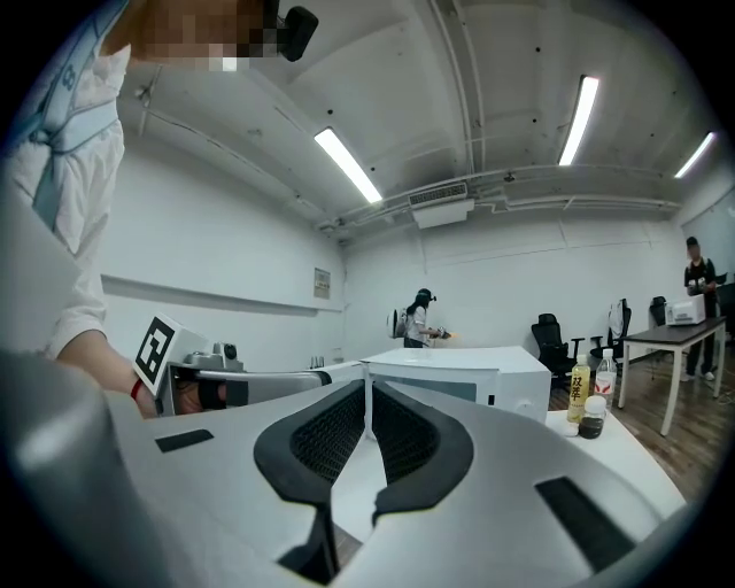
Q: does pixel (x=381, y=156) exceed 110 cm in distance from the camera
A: Yes.
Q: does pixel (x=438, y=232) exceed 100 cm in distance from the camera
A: Yes.
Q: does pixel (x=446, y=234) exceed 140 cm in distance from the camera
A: Yes.
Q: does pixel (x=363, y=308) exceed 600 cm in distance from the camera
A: No.
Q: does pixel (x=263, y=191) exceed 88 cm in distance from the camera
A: Yes.
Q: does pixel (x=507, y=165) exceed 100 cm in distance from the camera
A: Yes.
